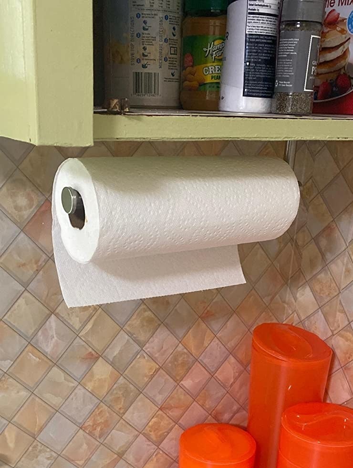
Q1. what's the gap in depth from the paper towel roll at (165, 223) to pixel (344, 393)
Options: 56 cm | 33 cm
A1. 33 cm

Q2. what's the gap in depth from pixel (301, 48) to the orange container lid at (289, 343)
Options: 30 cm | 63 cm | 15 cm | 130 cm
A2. 30 cm

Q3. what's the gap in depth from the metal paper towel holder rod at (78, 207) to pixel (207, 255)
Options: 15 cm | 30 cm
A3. 15 cm

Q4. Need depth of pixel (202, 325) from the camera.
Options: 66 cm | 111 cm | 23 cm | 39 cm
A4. 111 cm

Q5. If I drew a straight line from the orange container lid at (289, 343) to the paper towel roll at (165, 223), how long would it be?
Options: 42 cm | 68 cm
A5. 42 cm

